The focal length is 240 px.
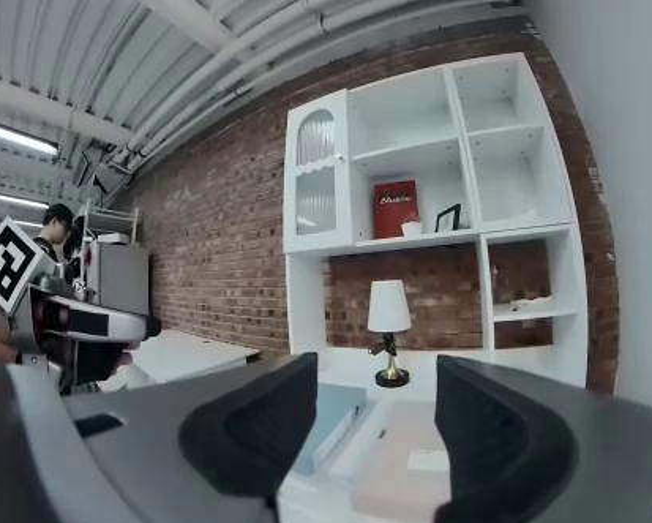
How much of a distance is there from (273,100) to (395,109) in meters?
1.089

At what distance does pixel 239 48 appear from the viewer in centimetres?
115.9

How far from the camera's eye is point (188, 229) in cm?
200.5

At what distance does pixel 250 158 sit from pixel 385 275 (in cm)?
127.5

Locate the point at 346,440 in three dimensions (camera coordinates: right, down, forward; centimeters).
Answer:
(3.4, 44.3, 52.7)

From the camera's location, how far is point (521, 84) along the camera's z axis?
0.548 m

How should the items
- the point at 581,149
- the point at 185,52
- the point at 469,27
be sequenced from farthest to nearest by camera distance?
the point at 185,52, the point at 469,27, the point at 581,149

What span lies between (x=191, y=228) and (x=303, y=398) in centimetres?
222.4

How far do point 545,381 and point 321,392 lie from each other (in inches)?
29.33

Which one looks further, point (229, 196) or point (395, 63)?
point (229, 196)

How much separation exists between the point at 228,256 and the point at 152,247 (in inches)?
57.43

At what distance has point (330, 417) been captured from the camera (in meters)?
0.555

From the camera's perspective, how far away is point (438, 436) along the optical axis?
1.320 ft

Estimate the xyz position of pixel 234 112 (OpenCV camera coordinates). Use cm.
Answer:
(-83.4, -124.4, 182.6)

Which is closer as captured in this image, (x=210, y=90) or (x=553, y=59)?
(x=553, y=59)

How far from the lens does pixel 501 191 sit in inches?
29.59

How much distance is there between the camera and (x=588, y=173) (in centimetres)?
58.8

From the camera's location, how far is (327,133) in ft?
2.893

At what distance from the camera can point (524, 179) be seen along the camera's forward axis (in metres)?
0.698

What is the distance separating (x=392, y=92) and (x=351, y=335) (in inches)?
44.18

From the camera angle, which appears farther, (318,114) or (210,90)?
(210,90)

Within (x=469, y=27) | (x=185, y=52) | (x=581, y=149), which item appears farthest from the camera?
(x=185, y=52)

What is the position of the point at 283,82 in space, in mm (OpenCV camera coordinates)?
(-373, -1325, 1543)
